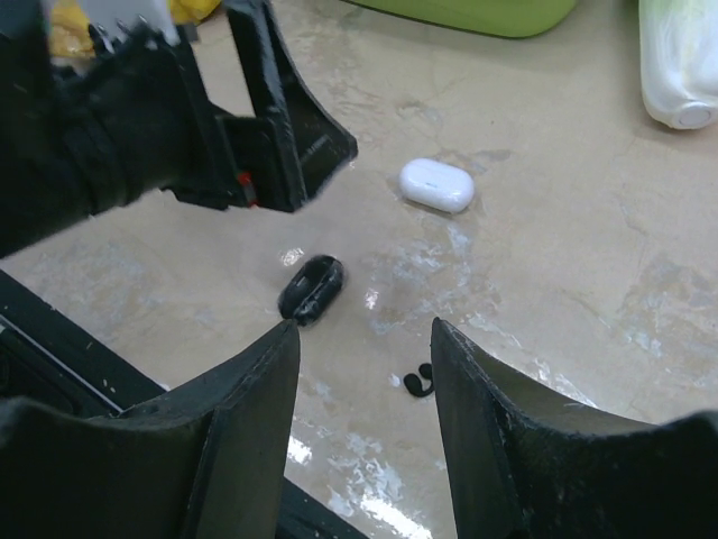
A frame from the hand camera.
Q1. So how far is the spot at pixel (56, 382) from the spot at pixel (662, 414)?
A) 19.9 in
B) 9.9 in
A1. A)

Q2. So how far is the spot at pixel (15, 282) from the spot at pixel (423, 426)?
A) 8.0 in
B) 3.7 in
C) 17.2 in
A2. C)

Q3. So how far is the spot at pixel (430, 417) from the spot at pixel (336, 81)?
A) 6.5 in
B) 28.3 in
C) 13.6 in
D) 3.1 in
A3. C)

Q4. Seen from the camera, which is farther off, the spot at pixel (336, 81) or the spot at pixel (423, 426)?
A) the spot at pixel (423, 426)
B) the spot at pixel (336, 81)
A4. B)

Q5. what depth is the spot at pixel (662, 414) at
A) 12.2 in
B) 7.4 in
A5. A)

Q6. Quick sanity check: the spot at pixel (156, 267) more than 30 in out from the camera?
A) Yes
B) No
A6. B)

Q7. Work out how much farther the spot at pixel (15, 282) lies from the camera than the spot at pixel (430, 417) does.
A) 7.0 in
B) 2.8 in
C) 4.4 in
D) 1.8 in
A7. C)

Q8. what is distance of the spot at pixel (56, 382) to the camera
A) 8.0 in
B) 15.9 in
A8. B)

